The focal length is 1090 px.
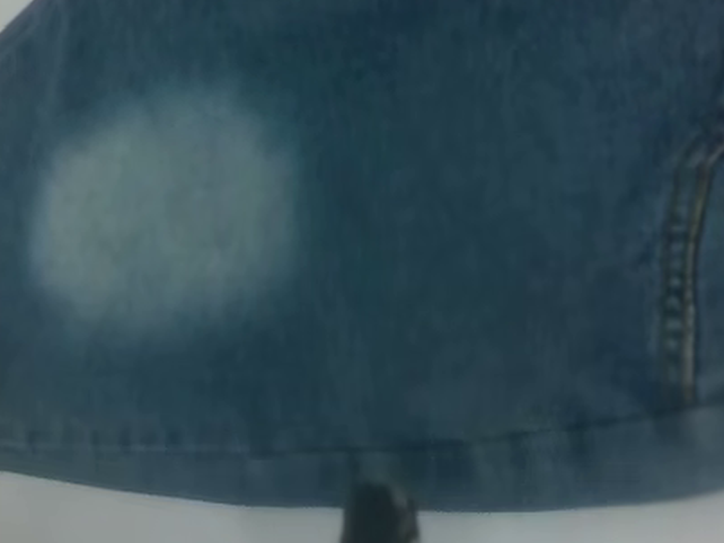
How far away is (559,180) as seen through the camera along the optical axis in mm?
331

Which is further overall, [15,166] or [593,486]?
[15,166]

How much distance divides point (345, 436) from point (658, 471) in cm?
11.1

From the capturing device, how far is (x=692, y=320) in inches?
12.18

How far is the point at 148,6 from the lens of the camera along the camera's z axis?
1.399 feet

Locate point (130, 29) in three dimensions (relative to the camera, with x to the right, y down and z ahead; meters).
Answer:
(-0.093, -0.097, 0.433)

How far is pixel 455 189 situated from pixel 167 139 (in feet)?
0.44

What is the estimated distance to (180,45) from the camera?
16.52 inches

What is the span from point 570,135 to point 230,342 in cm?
15.4

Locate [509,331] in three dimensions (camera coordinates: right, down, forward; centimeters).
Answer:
(4.5, 1.9, 34.4)

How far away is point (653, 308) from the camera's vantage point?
1.040ft

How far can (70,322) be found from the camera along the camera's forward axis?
0.46 metres

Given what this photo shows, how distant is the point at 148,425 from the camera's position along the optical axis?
43.4 cm

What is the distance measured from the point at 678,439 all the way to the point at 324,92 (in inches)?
6.53

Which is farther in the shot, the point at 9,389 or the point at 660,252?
the point at 9,389

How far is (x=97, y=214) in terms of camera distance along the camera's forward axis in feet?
1.49

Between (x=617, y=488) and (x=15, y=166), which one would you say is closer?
(x=617, y=488)

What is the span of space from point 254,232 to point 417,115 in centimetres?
8.2

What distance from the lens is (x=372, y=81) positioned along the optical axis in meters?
0.37

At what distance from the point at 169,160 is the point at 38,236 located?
0.09m

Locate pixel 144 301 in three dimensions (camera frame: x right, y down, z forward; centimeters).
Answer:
(-8.8, 1.2, 43.7)
